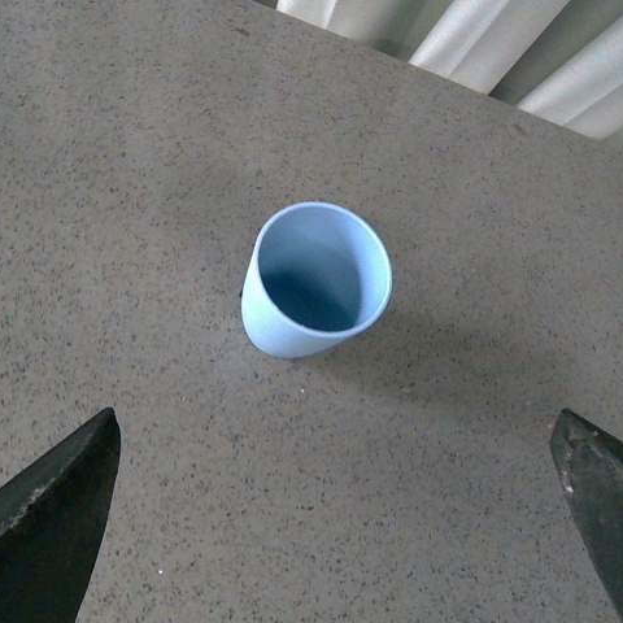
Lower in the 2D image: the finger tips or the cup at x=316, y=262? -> the finger tips
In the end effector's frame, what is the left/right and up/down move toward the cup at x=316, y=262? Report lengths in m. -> right: 0.013 / down: 0.069
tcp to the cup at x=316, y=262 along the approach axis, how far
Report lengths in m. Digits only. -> 0.236
